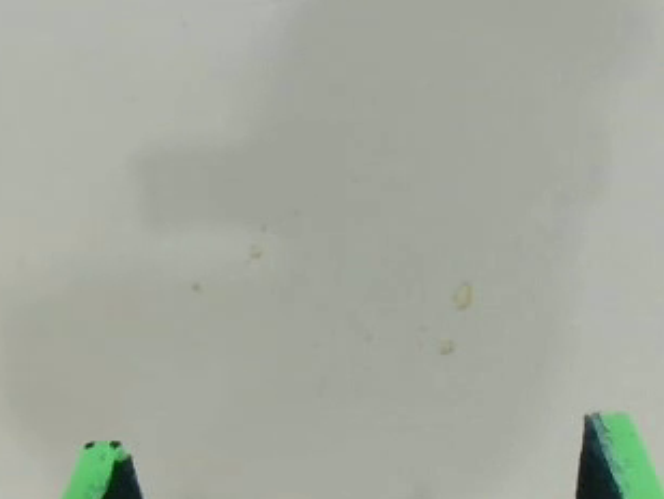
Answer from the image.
Point (46, 472) sits 31 centimeters from the camera.
Of point (428, 302) and point (615, 459), nearest the camera position is point (615, 459).
Point (228, 59) sits 25 centimeters from the camera.
The estimated depth of point (175, 338) from the camera is 29 centimeters.
distance from point (175, 338) to point (91, 74) is roughly 10 centimeters
Relative to the camera, point (91, 74) sits at a depth of 25 centimeters.
Point (185, 259) lies at roughly 28 centimeters from the camera.
